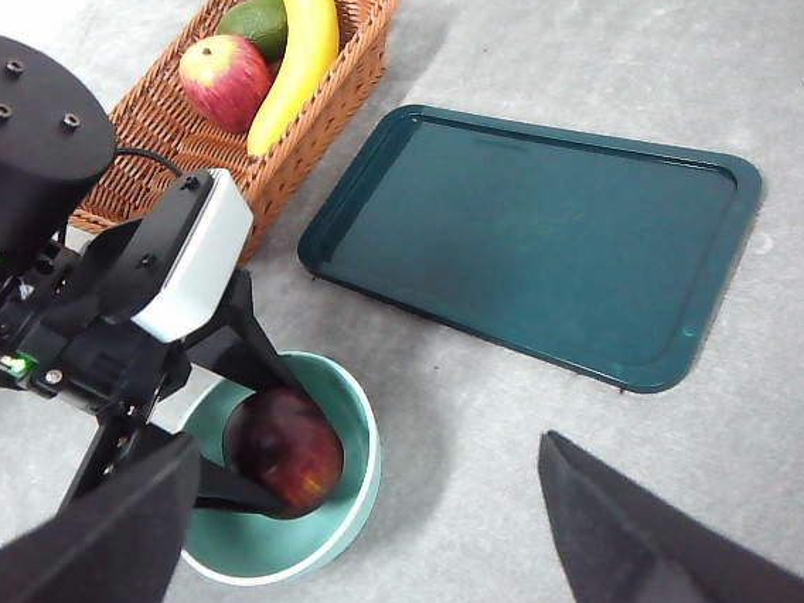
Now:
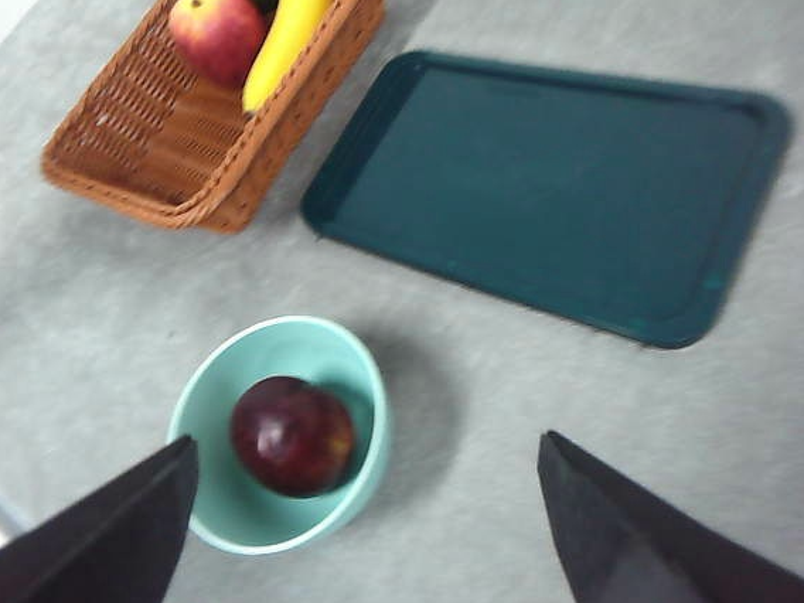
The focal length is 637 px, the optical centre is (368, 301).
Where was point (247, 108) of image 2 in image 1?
[250, 152]
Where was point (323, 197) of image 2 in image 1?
[320, 239]
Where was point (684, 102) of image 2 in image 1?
[663, 162]
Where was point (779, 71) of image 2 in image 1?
[752, 136]
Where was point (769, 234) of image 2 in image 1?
[741, 287]
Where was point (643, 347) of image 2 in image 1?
[622, 391]
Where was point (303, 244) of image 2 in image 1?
[299, 283]
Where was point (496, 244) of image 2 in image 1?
[484, 288]
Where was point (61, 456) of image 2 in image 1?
[50, 484]
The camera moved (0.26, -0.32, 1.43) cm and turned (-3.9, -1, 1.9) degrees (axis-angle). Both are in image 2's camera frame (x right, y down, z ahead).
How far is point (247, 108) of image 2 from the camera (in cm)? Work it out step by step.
Same point in image 1: (250, 152)
Lens distortion: small
With the camera's turn undone = (250, 152) rotated by (3.9, 1, -1.9) degrees = (254, 110)
Disparity in x = 254 - 247 = 7 px, too small to triangulate
Estimated depth ≈ 45.5 cm
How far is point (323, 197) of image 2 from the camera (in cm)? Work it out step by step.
Same point in image 1: (320, 239)
Lens distortion: small
With the camera's turn undone = (320, 239) rotated by (3.9, 1, -1.9) degrees = (328, 196)
Disparity in x = 328 - 323 = 5 px, too small to triangulate
Estimated depth ≈ 44.5 cm
